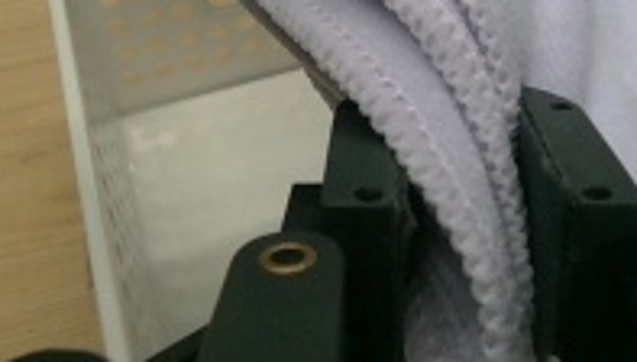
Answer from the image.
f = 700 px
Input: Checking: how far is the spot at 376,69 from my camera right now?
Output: The distance between the lens and the spot at 376,69 is 0.090 m.
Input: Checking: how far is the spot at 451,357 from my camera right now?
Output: The distance between the lens and the spot at 451,357 is 0.092 m.
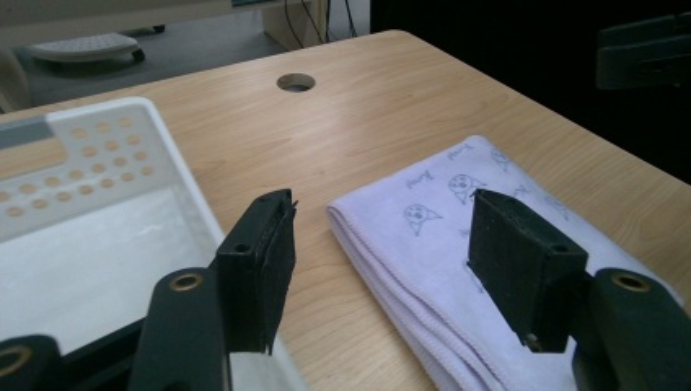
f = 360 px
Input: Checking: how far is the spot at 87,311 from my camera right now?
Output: The distance between the lens and the spot at 87,311 is 0.229 m.
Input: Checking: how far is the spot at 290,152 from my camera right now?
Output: The distance between the lens and the spot at 290,152 is 0.357 m.
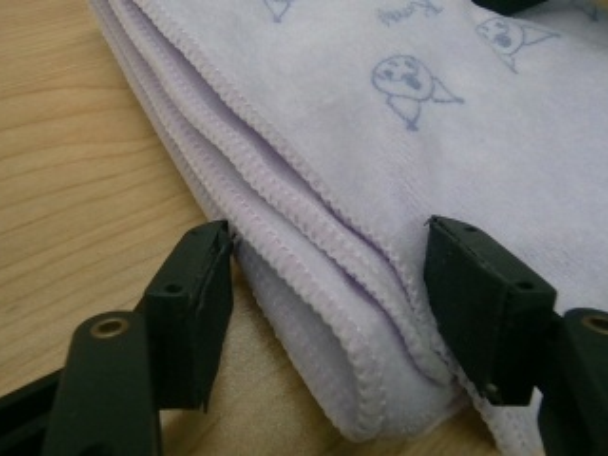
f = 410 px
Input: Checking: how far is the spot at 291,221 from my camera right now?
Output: The distance between the lens and the spot at 291,221 is 0.086 m.
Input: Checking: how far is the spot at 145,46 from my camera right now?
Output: The distance between the lens and the spot at 145,46 is 0.103 m.
